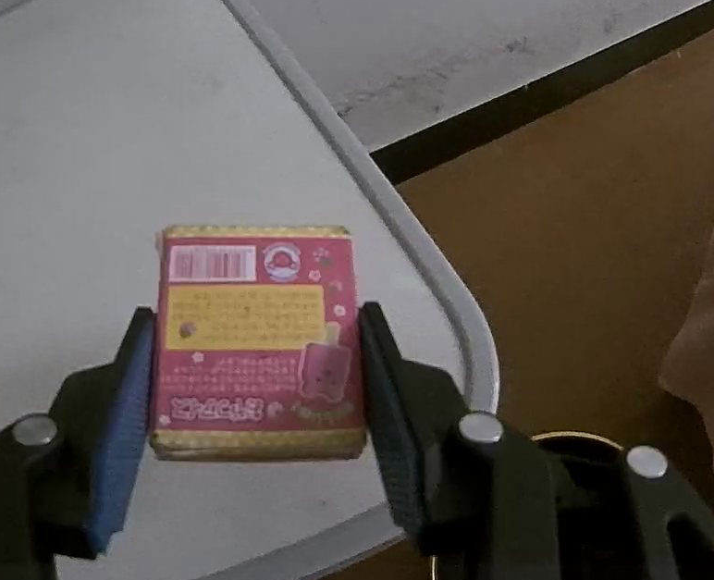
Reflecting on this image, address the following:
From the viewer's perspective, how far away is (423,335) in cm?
16.9

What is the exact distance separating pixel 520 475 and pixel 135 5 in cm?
32.4

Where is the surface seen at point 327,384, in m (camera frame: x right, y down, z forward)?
(-0.006, 0.019, 0.115)

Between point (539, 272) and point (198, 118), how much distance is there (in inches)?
28.76

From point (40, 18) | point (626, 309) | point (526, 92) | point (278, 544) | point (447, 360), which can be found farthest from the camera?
point (526, 92)

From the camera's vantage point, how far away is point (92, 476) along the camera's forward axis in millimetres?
73

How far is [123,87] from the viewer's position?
0.801 ft

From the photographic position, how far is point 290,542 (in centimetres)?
14.1

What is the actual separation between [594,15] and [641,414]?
2.319ft

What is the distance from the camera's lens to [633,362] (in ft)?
2.523

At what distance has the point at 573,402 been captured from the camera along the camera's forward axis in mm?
751

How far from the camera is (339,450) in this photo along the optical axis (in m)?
0.110

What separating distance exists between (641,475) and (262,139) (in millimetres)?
185

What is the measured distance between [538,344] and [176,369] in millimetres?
759

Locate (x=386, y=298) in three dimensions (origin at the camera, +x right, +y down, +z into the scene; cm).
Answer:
(0.9, 0.3, 17.7)

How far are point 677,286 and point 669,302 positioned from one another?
0.120ft

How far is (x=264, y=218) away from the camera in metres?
0.196

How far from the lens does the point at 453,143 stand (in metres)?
0.975

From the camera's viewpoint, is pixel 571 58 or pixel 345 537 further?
pixel 571 58

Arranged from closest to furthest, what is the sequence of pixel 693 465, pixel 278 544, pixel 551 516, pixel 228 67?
pixel 551 516, pixel 278 544, pixel 228 67, pixel 693 465

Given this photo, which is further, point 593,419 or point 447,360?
point 593,419

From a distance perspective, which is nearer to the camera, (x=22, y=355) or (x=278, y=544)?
(x=278, y=544)

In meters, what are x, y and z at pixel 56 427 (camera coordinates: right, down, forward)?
(-0.044, 0.023, 0.077)
